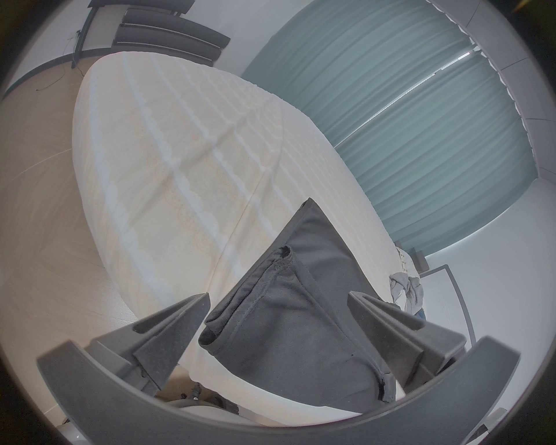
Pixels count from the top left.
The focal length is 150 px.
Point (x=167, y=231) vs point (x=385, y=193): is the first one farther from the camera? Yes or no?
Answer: no
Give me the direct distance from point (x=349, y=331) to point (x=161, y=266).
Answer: approx. 29.1 centimetres
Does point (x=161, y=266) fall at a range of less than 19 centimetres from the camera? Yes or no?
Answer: yes
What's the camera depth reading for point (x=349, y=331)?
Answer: approx. 21.2 centimetres
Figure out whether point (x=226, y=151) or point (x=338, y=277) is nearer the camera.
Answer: point (x=226, y=151)
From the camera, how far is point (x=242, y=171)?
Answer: approx. 22.7 centimetres
